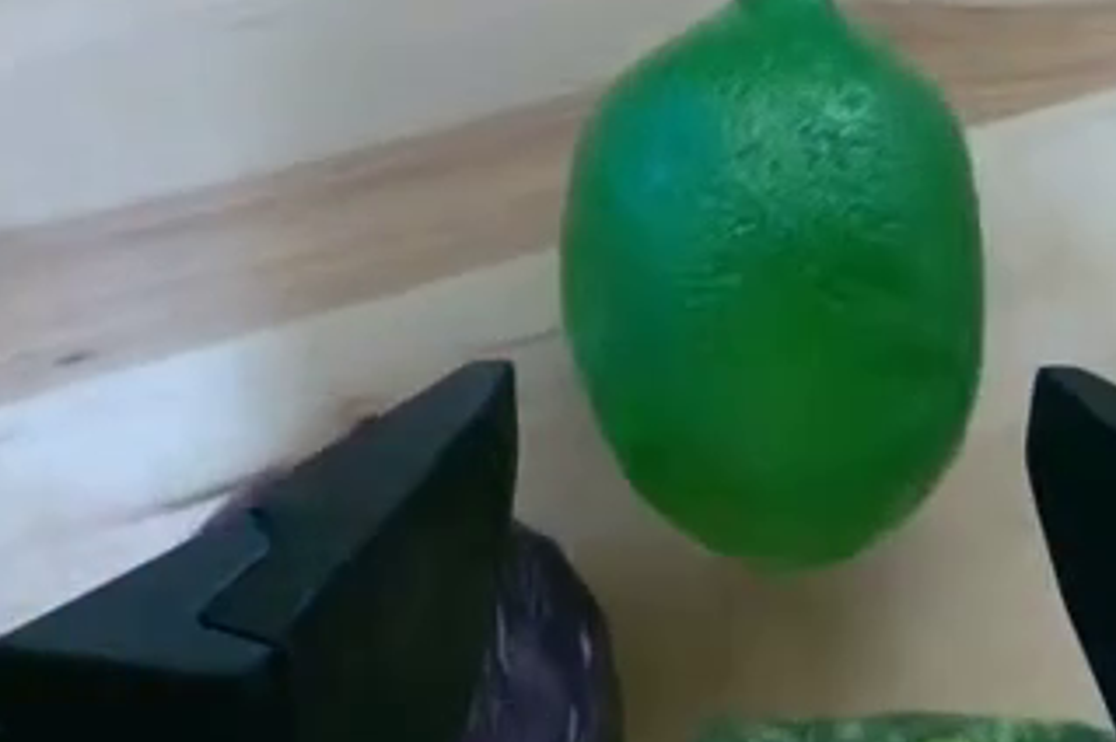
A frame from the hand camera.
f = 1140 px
From the lens, the worktop seen at x=92, y=1 is about 15 cm away.
In reality, the green lime seen at x=771, y=267 is 5 cm wide.
Between the green lime seen at x=771, y=267 and the worktop seen at x=92, y=1, the distance is 10 cm.
